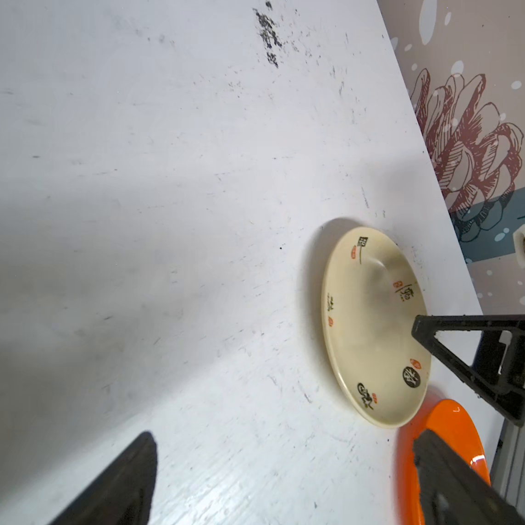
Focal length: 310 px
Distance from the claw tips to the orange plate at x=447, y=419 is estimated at 26.2 centimeters.
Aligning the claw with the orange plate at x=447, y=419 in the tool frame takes 15.3 centimeters right and 16.2 centimeters down.
